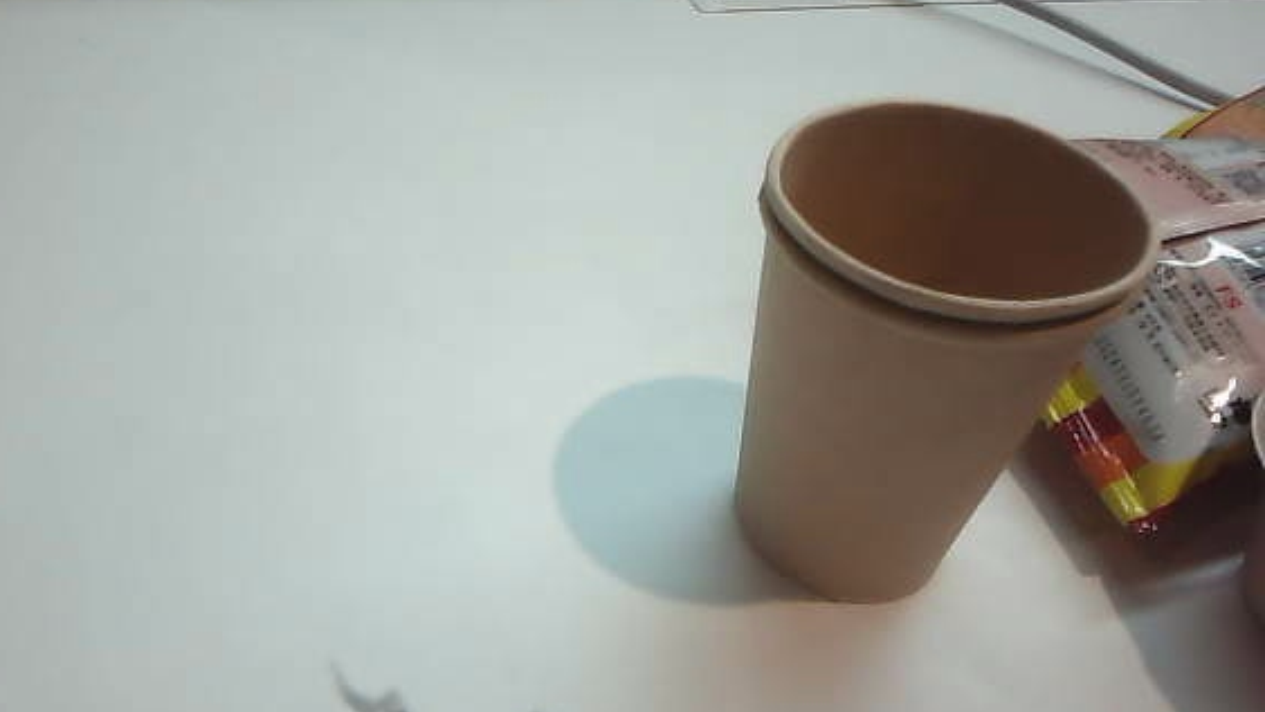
Input: How wide is the paper cup at <940, 347> from the gripper's point of view, in millimeters?
Output: 67 mm
Input: What does the paper cup at <940, 347> measure lengthwise, in millimeters?
Output: 113 mm
Input: Quick one: depth of the paper cup at <940, 347>, in millimeters?
Output: 180 mm
